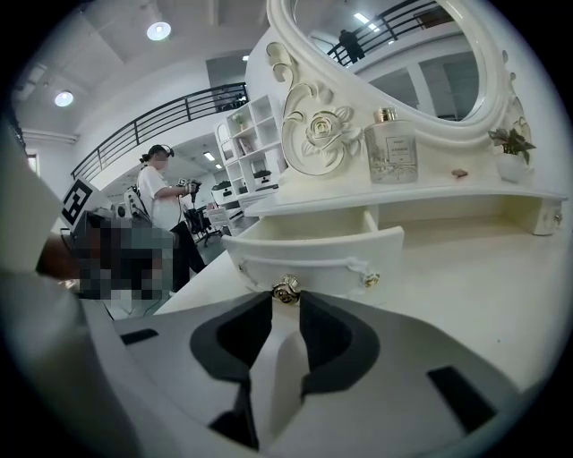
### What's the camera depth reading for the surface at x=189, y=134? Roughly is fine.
2.37 m

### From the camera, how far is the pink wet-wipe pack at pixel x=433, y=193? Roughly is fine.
no pink wet-wipe pack in view

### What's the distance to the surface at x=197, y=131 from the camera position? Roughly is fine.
2.41 m

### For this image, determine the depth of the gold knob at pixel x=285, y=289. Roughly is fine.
0.11 m

